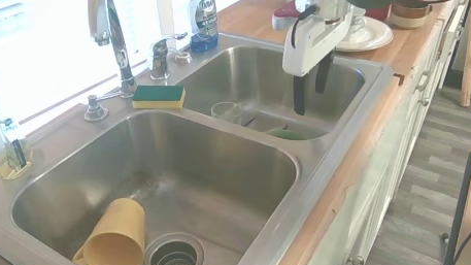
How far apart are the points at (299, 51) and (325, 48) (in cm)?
9.1
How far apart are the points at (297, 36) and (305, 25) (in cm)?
2.3
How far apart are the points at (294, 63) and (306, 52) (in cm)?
2.5
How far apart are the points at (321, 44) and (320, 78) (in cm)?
12.5
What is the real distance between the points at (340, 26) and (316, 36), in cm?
9.8
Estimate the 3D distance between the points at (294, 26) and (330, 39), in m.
0.124
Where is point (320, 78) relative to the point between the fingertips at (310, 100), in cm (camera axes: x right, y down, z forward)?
2.0, -4.2, 1.5
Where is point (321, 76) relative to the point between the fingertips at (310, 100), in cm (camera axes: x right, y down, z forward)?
2.2, -4.5, 1.1
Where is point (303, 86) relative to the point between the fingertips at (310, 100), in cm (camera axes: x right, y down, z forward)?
-2.7, -2.1, -7.5
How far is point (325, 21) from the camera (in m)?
0.641
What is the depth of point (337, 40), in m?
0.720
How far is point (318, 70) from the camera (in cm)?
76.4
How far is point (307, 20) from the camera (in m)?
0.616
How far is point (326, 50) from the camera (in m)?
0.685
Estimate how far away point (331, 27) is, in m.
0.680
